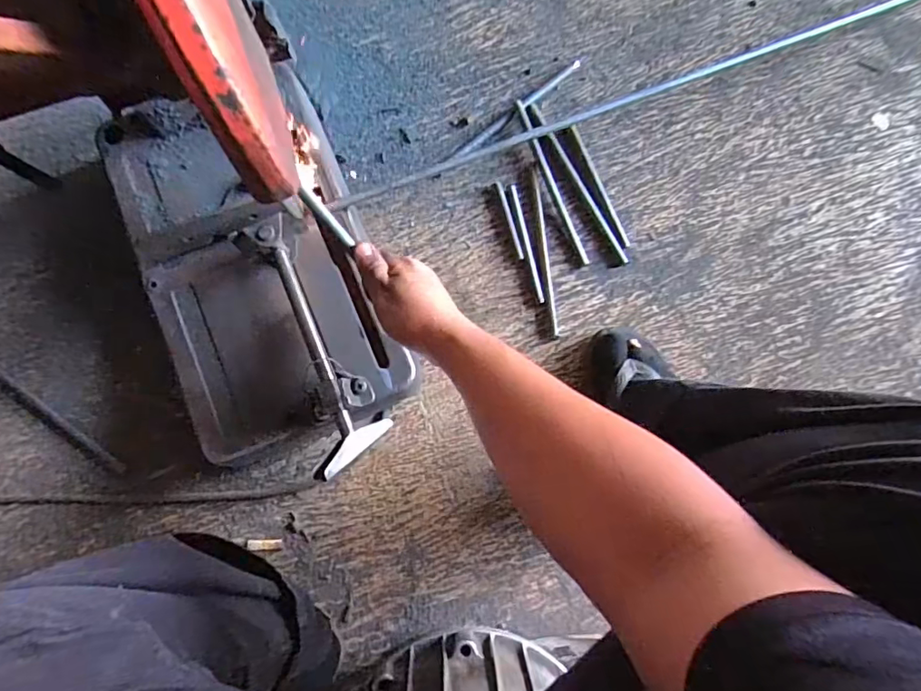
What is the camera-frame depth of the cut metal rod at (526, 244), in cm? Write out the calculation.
Edge pixels: (511, 184), (541, 304)
Physical size across the view ≈ 16.5 cm
Size in the image = √((541 − 511)² + (304 − 184)²) = 124 px
Focal length ≈ 520 px
Distance = focal length × physical size / size in the image = 520 × 16.5 / 124 = 69.2 cm
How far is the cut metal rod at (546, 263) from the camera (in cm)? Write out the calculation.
Edge pixels: (533, 167), (555, 338)
Physical size across the view ≈ 23.0 cm
Size in the image = √((555 − 533)² + (338 − 167)²) = 172 px
Distance = focal length × physical size / size in the image = 520 × 23.0 / 172 = 69.5 cm
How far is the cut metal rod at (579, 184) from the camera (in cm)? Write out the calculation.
Edge pixels: (532, 106), (627, 262)
Physical size across the view ≈ 24.8 cm
Size in the image = √((627 − 532)² + (262 − 106)²) = 183 px
Distance = focal length × physical size / size in the image = 520 × 24.8 / 183 = 70.5 cm
